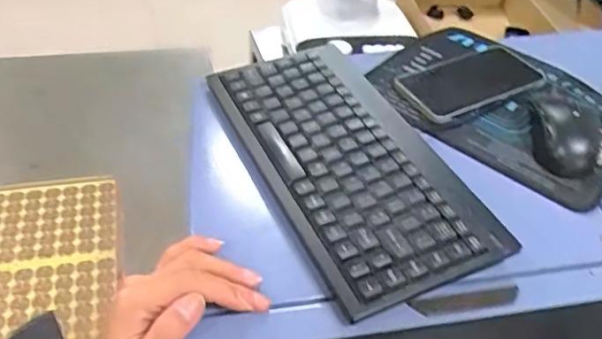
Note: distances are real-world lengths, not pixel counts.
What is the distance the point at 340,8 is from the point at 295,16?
9.8 centimetres

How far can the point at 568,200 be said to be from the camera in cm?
49.8

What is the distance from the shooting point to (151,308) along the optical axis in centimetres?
35.6

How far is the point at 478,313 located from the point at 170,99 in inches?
31.51

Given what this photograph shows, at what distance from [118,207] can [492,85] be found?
0.530m

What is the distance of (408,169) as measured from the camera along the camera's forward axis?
0.467 meters

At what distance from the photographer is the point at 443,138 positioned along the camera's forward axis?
1.783ft

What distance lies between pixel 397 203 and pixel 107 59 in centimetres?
75.5

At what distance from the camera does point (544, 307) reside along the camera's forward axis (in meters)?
0.416

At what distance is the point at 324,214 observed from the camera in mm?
430

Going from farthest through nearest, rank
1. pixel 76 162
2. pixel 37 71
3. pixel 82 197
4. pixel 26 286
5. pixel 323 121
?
pixel 76 162
pixel 37 71
pixel 82 197
pixel 26 286
pixel 323 121

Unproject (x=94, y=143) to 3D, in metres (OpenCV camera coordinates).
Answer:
(-0.432, -0.054, 1.143)

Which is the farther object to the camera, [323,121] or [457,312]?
[323,121]

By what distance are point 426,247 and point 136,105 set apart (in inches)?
31.98

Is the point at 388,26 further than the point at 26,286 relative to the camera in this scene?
Yes

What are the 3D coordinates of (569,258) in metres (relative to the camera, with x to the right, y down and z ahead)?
(0.214, 0.070, 0.450)

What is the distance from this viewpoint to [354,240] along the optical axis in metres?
0.414

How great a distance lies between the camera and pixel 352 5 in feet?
3.856

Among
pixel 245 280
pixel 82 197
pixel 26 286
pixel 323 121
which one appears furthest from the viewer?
pixel 82 197

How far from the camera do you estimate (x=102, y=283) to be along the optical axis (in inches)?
28.00

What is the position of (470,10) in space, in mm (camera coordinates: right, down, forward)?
(400, -375, 1316)

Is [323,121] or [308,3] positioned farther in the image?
[308,3]

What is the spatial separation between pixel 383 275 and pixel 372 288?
0.040 feet
